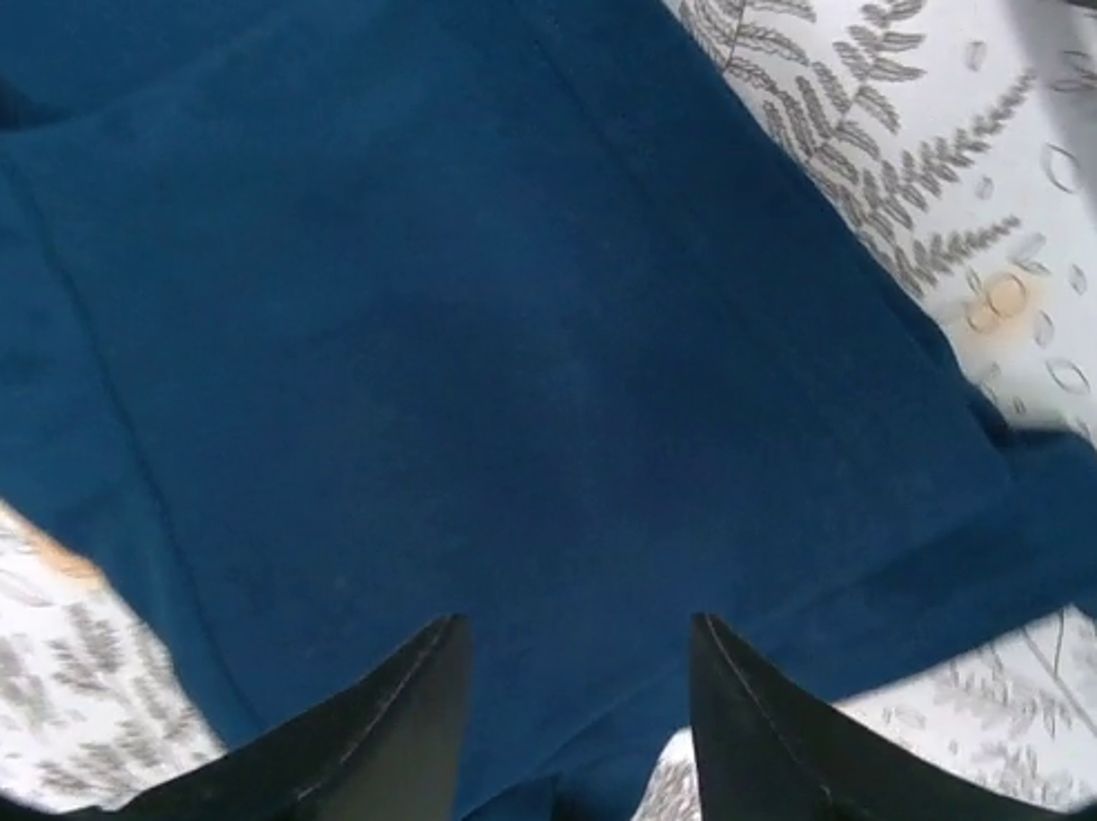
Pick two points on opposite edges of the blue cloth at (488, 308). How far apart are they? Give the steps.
Actual span ≈ 19.9 cm
Endpoints: (155, 628), (723, 85)
Span in pixels = √((723 − 155)² + (628 − 85)²) = 786 px
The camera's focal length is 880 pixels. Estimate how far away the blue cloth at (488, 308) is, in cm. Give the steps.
Distance = focal length × actual span / span in pixels = 880 × 19.9 / 786 = 22.3 cm
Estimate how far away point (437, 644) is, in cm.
12.6
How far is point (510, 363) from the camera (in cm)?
20.4
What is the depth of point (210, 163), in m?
0.194
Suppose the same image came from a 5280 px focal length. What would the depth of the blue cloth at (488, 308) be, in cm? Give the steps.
Distance = focal length × actual span / span in pixels = 5280 × 19.9 / 786 = 133.7 cm
